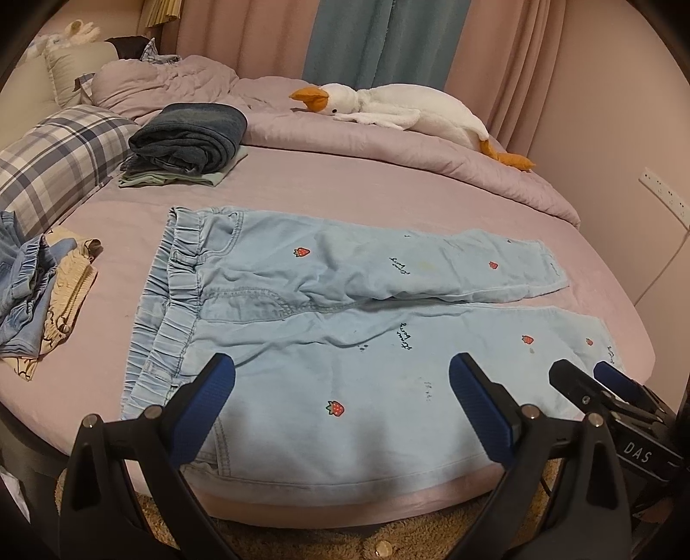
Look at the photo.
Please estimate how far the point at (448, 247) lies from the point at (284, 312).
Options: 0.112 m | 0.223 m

0.223 m

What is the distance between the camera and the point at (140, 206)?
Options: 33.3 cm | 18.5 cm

33.3 cm

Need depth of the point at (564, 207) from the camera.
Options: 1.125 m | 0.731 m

0.731 m

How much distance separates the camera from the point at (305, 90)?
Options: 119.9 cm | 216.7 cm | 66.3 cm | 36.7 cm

66.3 cm

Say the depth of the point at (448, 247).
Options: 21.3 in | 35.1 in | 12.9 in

12.9 in

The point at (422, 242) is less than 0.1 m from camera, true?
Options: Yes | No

No

